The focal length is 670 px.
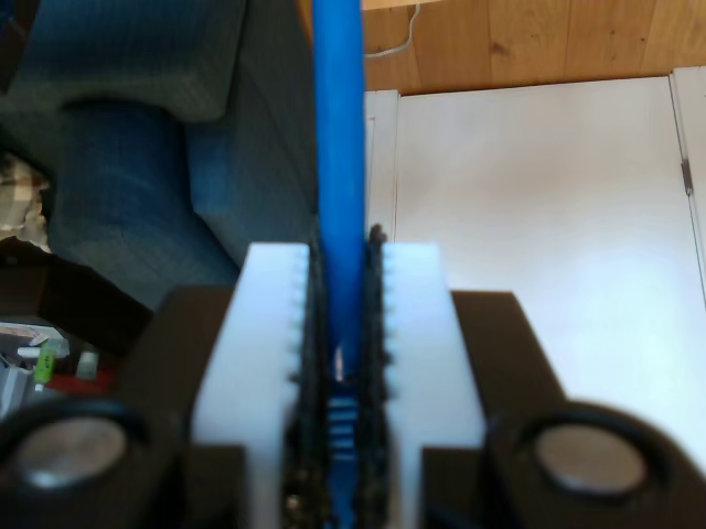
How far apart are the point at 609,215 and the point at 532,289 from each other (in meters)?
0.269

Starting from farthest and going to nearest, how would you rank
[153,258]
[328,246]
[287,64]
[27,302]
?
[27,302] > [287,64] > [153,258] > [328,246]

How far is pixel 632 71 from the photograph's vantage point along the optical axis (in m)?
1.785

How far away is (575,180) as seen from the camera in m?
1.705

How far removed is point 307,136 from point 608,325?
805mm

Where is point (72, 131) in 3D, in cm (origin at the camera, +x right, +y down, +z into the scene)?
(-43.6, -19.7, 102.3)

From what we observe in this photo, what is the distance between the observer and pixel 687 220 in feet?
5.265

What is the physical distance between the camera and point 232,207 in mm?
1080

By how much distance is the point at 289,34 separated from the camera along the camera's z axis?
1419 mm

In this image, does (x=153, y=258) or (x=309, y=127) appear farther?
(x=309, y=127)

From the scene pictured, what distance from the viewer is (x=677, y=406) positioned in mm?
1461

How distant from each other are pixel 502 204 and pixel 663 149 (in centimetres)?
41.7

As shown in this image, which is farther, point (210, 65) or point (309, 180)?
point (309, 180)

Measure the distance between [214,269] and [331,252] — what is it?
3.395 ft

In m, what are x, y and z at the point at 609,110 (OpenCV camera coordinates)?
(0.650, -0.397, 1.771)

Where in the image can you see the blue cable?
(339, 132)

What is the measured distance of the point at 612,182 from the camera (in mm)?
1682

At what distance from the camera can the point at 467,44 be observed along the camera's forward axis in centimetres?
174.3
